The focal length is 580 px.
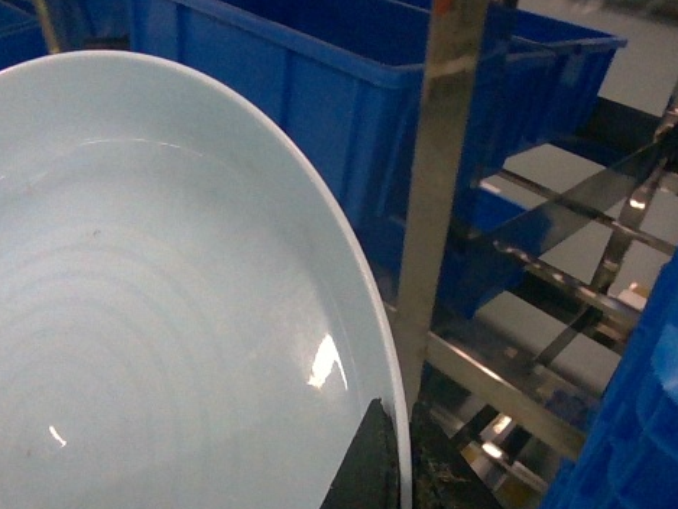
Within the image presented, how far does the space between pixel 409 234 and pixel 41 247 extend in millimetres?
351

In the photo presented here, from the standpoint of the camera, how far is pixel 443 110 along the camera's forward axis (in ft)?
1.287

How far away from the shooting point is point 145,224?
13.1 centimetres

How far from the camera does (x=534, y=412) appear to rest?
460 mm

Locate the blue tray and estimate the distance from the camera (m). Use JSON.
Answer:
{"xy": [260, 80], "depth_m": 0.632}

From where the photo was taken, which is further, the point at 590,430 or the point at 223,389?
the point at 590,430

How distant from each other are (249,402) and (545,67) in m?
0.809

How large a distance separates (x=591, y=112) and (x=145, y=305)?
1077mm

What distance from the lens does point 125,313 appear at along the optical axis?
12.9 centimetres

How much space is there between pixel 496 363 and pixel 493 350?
13mm

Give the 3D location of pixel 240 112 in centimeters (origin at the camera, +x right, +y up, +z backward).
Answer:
(-1.8, 2.6, -11.0)

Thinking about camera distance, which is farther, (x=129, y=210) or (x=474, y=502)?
(x=129, y=210)

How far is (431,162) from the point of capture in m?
0.419

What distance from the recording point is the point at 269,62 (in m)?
0.612

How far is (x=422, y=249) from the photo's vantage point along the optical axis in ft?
1.523

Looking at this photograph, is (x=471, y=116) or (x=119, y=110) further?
(x=471, y=116)

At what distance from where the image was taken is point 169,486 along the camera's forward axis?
0.372 feet

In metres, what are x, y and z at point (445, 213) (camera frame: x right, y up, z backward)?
(0.079, 0.030, -0.431)
